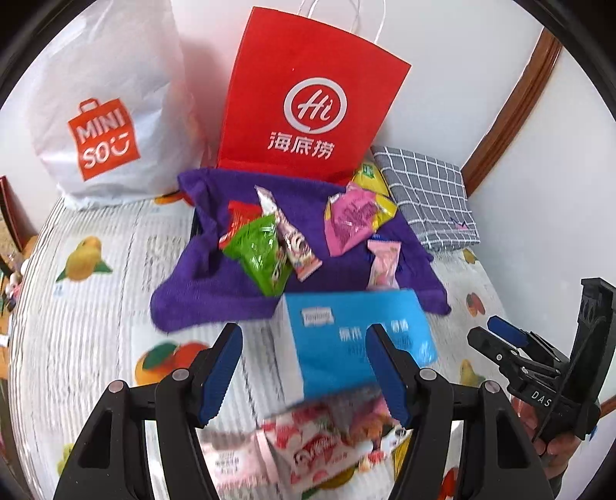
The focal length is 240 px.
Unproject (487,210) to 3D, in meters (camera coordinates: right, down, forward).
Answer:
(0.571, -0.177, 0.555)

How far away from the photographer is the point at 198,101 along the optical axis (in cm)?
28.7

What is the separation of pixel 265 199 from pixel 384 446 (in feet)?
0.95

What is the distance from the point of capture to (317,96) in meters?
0.24

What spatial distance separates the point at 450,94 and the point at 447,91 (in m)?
0.01

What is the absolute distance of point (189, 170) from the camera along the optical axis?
0.28m

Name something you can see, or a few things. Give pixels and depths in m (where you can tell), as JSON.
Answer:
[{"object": "fruit-print cover", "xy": [96, 308]}, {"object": "pink bag", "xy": [350, 219], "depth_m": 0.313}, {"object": "purple towel", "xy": [216, 292], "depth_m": 0.197}, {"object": "striped packet", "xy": [293, 246], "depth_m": 0.272}, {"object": "red paper bag", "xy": [308, 96], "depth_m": 0.243}, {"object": "blue box", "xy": [358, 331], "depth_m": 0.192}]

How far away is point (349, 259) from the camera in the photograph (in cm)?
32.3

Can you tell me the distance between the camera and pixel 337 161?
34.1 centimetres

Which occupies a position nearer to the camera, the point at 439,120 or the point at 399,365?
the point at 399,365

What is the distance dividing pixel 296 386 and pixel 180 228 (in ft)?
0.75

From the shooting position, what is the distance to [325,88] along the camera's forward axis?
23.6 centimetres

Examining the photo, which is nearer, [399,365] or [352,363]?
[399,365]

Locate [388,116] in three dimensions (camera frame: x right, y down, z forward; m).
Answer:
(0.179, -0.318, 0.401)

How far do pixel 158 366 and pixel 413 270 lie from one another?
1.190 ft

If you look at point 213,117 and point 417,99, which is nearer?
point 213,117

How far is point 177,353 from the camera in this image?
185 millimetres

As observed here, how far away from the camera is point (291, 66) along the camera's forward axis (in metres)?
0.20
